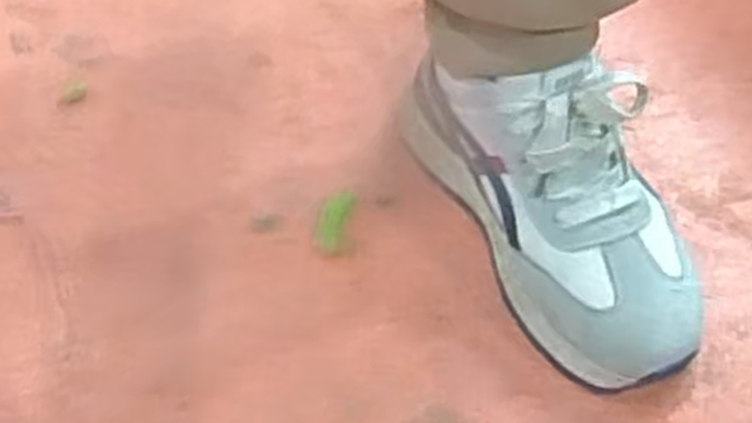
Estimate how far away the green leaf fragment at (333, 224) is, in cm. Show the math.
Opposite edges: (343, 192), (327, 255)
Actual size ~ 3.7 cm
Apparent size = sqrt((343 - 327)**2 + (255 - 192)**2) = 65 px
Focal length ~ 1000 px
Distance from the camera = focal length * actual size / apparent size = 1000 * 3.7 / 65 = 56.9 cm
